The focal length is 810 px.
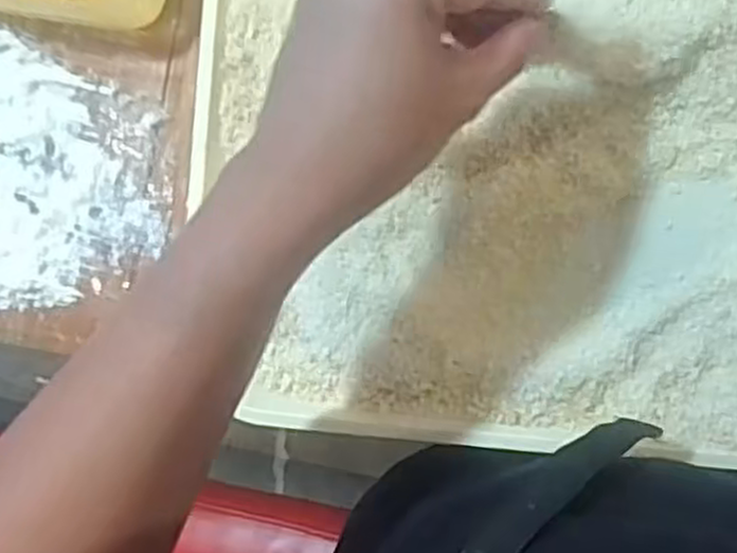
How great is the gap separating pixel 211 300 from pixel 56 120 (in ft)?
0.84

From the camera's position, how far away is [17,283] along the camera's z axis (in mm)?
500

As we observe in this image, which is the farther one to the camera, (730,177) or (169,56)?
(169,56)

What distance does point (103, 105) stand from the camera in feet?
1.63

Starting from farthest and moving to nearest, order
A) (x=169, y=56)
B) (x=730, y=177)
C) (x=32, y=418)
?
(x=169, y=56) > (x=730, y=177) > (x=32, y=418)

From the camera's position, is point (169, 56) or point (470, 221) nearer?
point (470, 221)

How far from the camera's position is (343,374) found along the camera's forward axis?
43.9cm

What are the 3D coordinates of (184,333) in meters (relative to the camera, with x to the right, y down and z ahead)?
(-0.059, 0.020, 0.295)

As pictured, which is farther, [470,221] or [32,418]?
[470,221]

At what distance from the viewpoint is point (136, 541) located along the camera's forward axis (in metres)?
0.31

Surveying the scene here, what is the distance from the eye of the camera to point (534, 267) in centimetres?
41.5

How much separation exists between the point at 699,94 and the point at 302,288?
22.6 cm

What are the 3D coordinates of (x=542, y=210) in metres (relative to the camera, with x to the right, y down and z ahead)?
(0.090, -0.034, 0.408)

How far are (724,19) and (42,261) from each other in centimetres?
38.7

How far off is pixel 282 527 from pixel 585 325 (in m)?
0.45

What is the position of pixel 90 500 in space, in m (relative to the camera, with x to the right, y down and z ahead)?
(-0.089, 0.076, 0.294)

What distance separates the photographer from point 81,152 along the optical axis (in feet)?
1.64

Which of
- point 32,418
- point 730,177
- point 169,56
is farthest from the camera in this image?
point 169,56

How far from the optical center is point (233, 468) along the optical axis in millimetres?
1285

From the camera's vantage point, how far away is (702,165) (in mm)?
392

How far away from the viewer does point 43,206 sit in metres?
0.50

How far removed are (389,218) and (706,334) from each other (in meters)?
0.17

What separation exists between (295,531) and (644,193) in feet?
1.61
